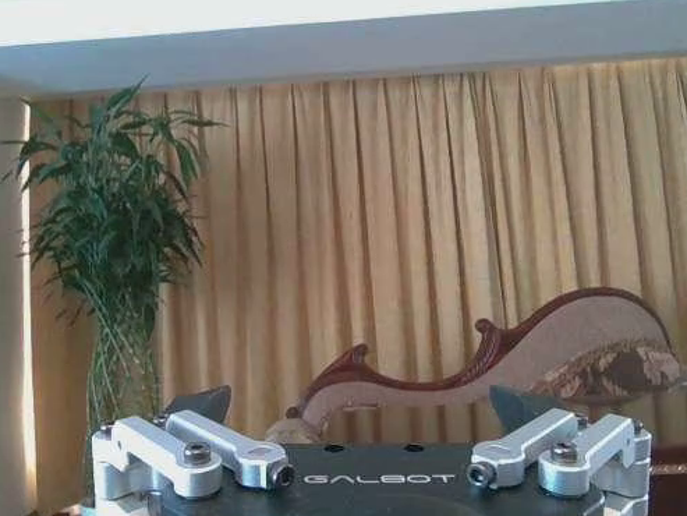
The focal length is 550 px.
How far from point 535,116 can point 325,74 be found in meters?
1.195

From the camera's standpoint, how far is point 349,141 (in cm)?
305.3

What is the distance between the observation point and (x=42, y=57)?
95.05 inches

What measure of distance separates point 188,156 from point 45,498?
1.967 metres

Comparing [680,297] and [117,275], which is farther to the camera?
[680,297]

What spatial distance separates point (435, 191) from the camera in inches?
117.96

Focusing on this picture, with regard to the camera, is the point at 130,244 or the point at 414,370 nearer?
the point at 130,244

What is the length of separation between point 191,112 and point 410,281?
152.6 centimetres

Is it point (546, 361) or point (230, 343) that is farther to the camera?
point (230, 343)

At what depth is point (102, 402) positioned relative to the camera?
221.1cm

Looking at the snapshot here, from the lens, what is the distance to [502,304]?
9.696 ft

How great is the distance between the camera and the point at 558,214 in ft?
9.869

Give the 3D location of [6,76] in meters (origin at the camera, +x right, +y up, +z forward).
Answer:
(-1.611, 0.869, 2.589)

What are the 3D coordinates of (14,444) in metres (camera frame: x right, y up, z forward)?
(-1.671, -0.946, 2.717)

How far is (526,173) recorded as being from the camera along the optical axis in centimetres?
307.4

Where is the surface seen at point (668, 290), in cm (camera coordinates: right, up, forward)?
(174.8, -17.7, 296.3)

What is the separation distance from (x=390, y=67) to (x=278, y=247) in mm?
1111

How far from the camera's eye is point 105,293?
2.242 m

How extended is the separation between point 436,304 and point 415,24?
1.392 m

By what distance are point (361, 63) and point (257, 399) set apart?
1.824m

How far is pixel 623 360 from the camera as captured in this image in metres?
2.118
